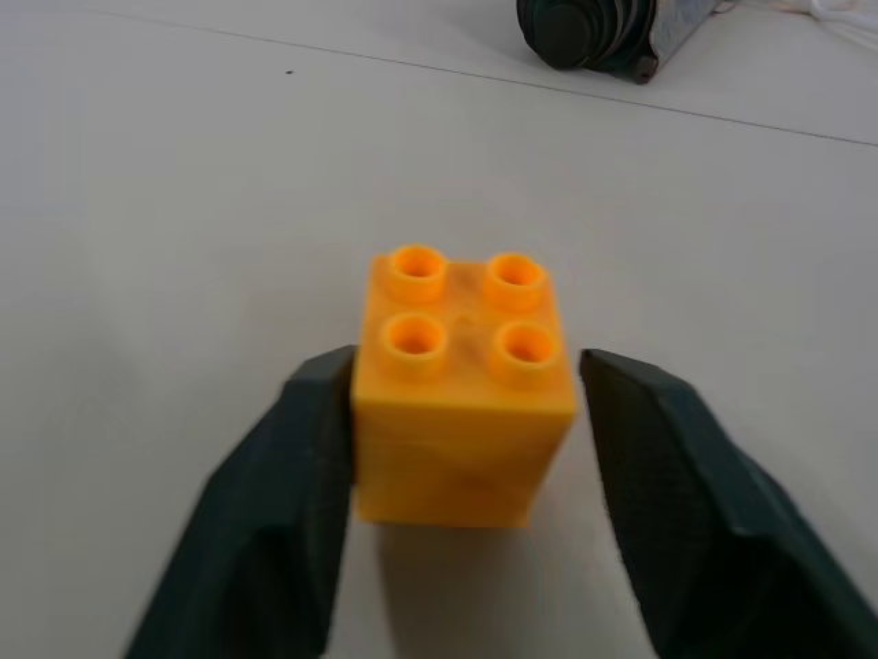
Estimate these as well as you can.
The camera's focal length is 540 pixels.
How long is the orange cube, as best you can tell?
about 0.046 m

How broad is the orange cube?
about 0.032 m

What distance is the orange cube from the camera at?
about 0.077 m

